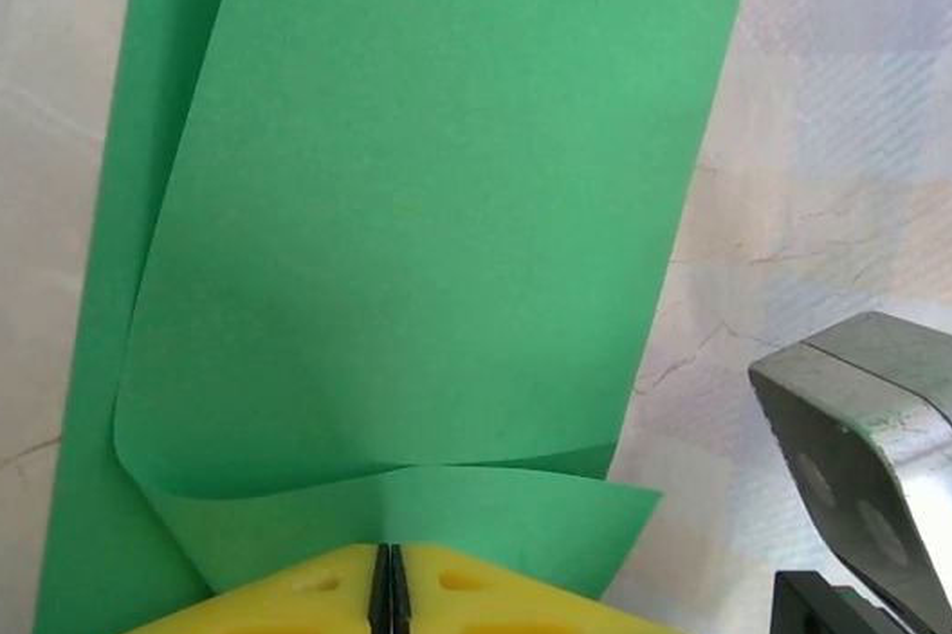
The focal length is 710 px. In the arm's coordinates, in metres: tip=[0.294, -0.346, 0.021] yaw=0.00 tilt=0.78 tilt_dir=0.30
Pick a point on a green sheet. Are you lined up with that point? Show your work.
Green sheet: pixel (431, 170)
Spot straight below the gripper: (373, 570)
Offset right in the picture: about 0.009 m
Offset up in the picture: about 0.053 m
Picture right, in the arm's axes = (cos(yaw), sin(yaw)) = (cos(0.00), sin(0.00)) = (1.000, 0.000)
Picture up, in the arm's axes = (-sin(yaw), cos(yaw)) = (0.000, 1.000)
Move = offset right * picture right + offset up * picture up = 0.009 * (1.000, 0.000) + 0.053 * (0.000, 1.000) = (0.009, 0.053) m
New position = tip + move = (0.294, -0.346) + (0.009, 0.053) = (0.303, -0.293) m
Length of the move = sqrt(0.009^2 + 0.053^2) = 0.054 m
Lined up (within 0.02 m)? 0.054 >= 0.02, so no
